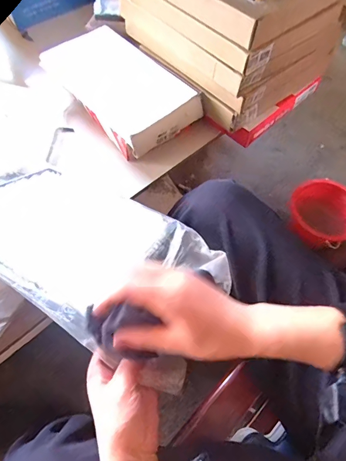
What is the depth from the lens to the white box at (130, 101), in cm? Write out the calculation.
Edge pixels: (79, 36), (173, 137)
Actual span across the line of sight ≈ 23.6 cm
Span in pixels = √((173 − 79)² + (137 − 36)²) = 138 px
Focal length ≈ 360 px
Depth = focal length × actual span ÷ span in pixels = 360 × 23.6 ÷ 138 = 61.6 cm
